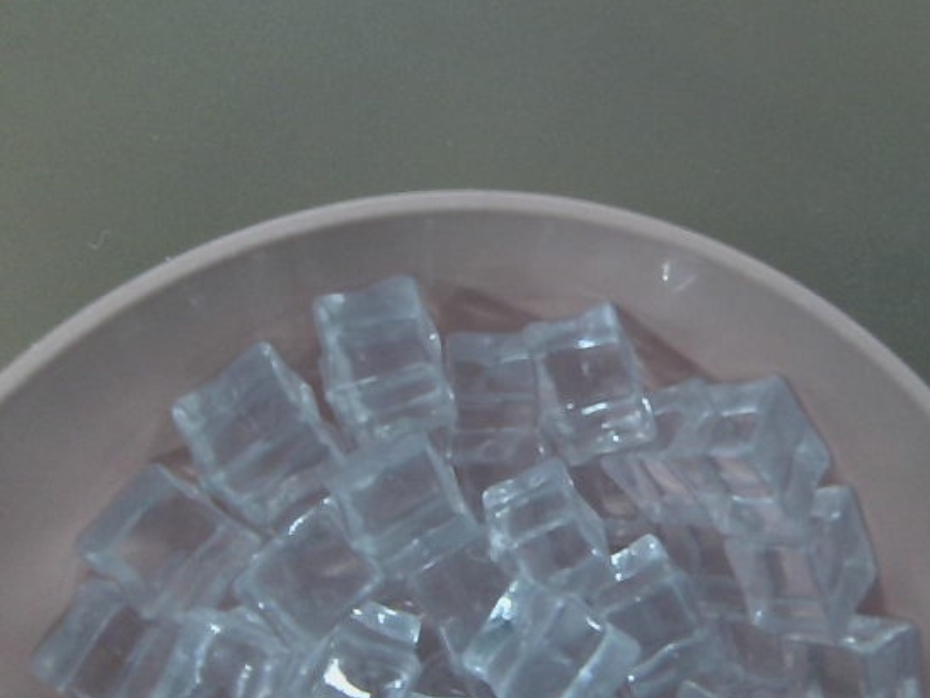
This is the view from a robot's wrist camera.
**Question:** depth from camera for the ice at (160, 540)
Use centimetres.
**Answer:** 15.8 centimetres

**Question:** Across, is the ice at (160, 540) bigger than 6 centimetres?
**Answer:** No

